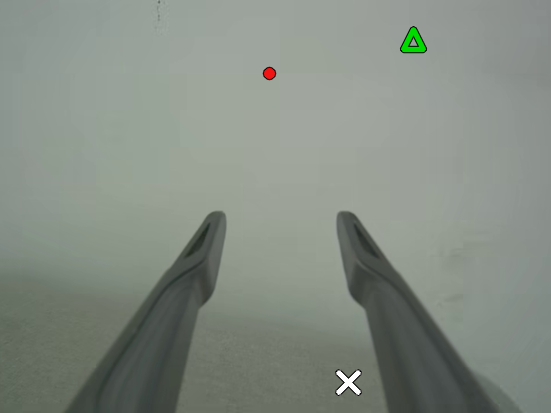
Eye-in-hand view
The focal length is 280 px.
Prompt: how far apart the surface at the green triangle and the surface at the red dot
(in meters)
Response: 0.267 metres

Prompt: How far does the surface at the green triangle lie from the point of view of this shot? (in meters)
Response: 0.492 metres

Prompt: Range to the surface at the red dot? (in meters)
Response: 0.536 metres

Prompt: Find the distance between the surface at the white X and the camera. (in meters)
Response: 0.366 metres

